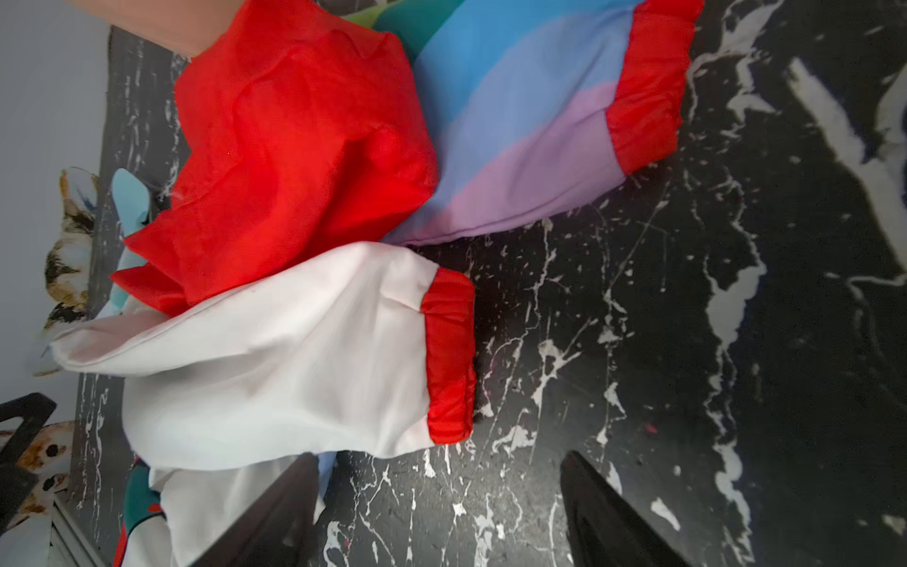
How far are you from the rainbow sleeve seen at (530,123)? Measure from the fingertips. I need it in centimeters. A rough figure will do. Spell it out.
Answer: twelve centimetres
